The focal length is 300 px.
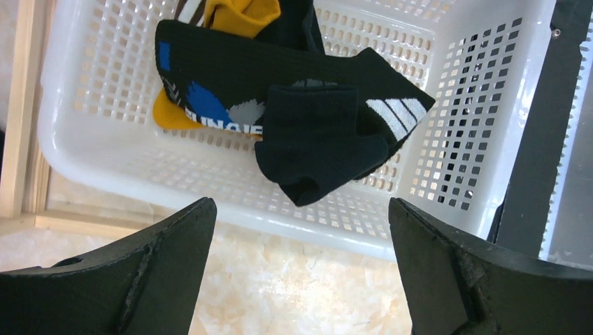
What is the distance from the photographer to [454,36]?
1.000 ft

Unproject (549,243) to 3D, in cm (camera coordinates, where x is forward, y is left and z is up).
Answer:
(34.3, -28.5, -8.8)

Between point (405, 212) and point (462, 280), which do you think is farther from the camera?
point (405, 212)

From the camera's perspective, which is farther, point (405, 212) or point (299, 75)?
point (299, 75)

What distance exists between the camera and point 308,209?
25.8cm

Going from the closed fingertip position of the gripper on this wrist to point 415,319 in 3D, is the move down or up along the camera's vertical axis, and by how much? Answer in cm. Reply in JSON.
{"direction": "down", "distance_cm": 3.9}

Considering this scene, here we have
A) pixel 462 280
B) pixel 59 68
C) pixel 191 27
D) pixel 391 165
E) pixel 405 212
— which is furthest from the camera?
pixel 391 165

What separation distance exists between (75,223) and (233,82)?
21.6 centimetres

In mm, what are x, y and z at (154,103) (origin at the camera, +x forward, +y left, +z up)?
(305, 149, 65)

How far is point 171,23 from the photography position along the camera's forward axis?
25.8 centimetres

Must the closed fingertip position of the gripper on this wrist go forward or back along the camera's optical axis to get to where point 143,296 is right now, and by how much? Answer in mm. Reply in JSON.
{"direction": "back", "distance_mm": 67}

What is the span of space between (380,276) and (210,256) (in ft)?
0.63

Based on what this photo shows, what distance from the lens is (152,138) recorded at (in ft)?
1.00

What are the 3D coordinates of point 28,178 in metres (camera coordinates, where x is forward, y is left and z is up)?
(0.293, 0.268, -0.011)

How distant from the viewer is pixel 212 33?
0.25m

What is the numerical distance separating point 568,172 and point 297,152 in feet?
1.06

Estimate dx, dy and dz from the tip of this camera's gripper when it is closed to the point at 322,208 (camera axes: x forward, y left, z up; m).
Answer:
(0.118, -0.018, -0.017)

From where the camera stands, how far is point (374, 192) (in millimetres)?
330

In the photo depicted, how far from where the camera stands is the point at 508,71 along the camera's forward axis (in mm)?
240

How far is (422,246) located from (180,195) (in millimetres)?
176

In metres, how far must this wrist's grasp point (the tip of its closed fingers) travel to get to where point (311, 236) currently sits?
0.09

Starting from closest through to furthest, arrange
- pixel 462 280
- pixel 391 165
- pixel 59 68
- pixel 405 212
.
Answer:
pixel 462 280 < pixel 405 212 < pixel 59 68 < pixel 391 165

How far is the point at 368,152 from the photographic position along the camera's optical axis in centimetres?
24.4

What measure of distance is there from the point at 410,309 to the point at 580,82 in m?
0.38

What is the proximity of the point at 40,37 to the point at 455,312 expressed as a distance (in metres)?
0.39

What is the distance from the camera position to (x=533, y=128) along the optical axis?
33.3 centimetres

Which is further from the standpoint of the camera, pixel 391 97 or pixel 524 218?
pixel 524 218
